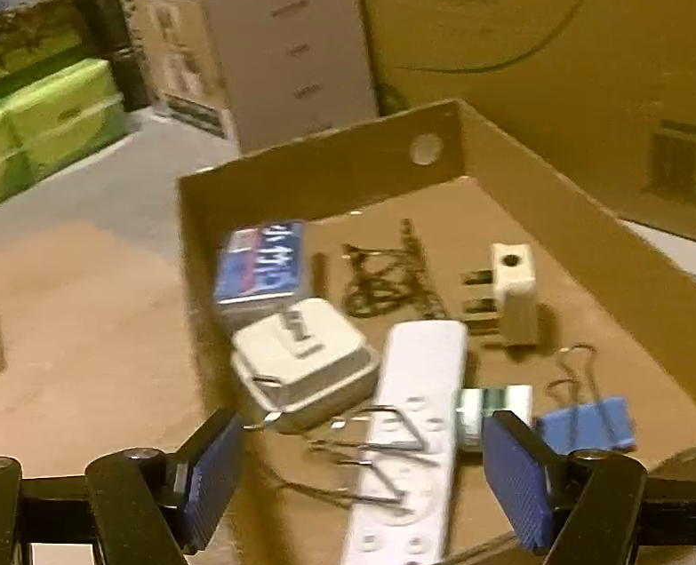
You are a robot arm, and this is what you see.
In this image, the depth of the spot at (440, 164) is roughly 488 millimeters.
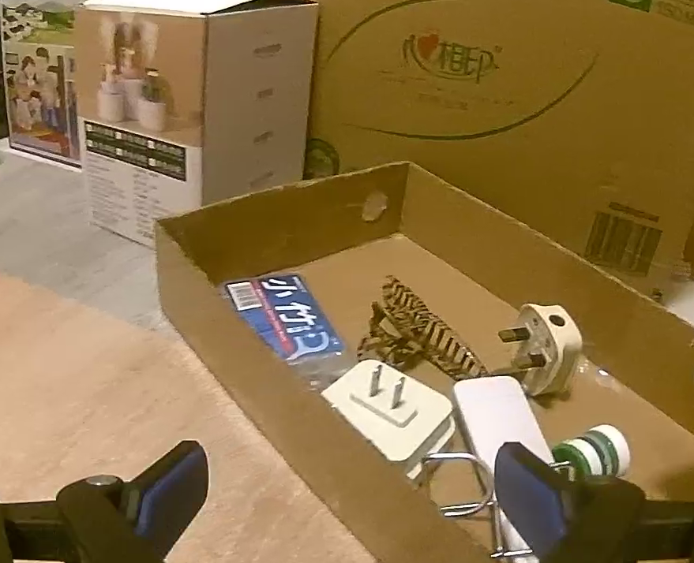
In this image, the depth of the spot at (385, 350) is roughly 350 millimeters.
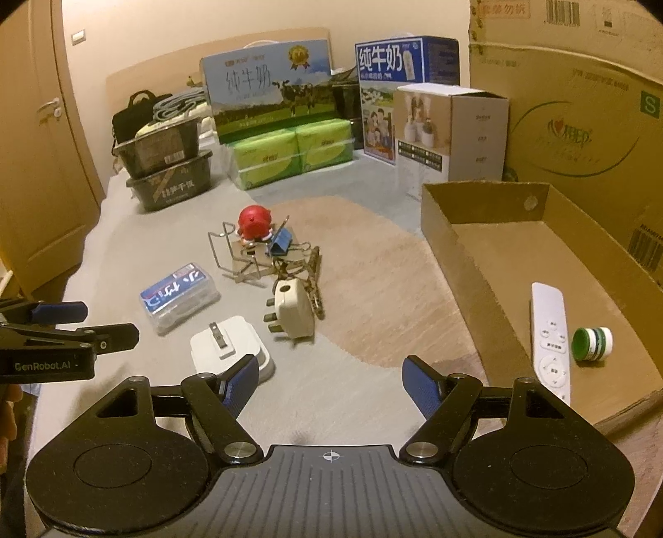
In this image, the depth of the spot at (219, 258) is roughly 402 millimeters.
